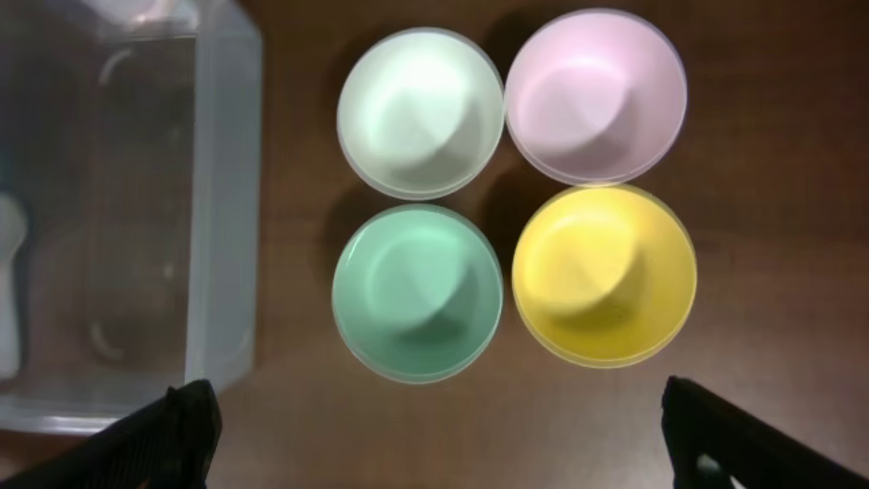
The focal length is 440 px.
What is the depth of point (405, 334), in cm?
35.1
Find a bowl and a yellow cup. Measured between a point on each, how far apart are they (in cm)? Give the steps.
Bowl: at (421, 103), depth ≈ 35.9 cm
Yellow cup: at (604, 262), depth ≈ 33.7 cm
Gap across the image ≈ 19.1 cm
Depth gap = 35.9 - 33.7 = 2.2 cm
Straight-line distance = √(gap across the image² + depth gap²) = √(19.1² + 2.2²) = 19.2 cm
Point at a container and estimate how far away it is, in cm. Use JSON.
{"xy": [417, 290], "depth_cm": 35.3}
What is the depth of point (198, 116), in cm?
28.3
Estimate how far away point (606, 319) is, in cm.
33.0
